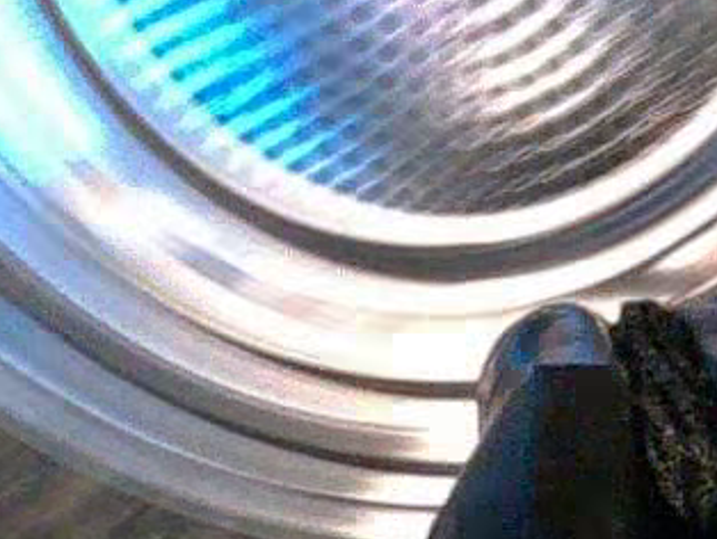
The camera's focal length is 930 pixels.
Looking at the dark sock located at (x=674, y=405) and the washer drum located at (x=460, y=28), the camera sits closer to the dark sock.
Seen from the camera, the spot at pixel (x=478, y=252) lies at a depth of 17.5 in.
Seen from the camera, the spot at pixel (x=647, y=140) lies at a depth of 16.3 in.
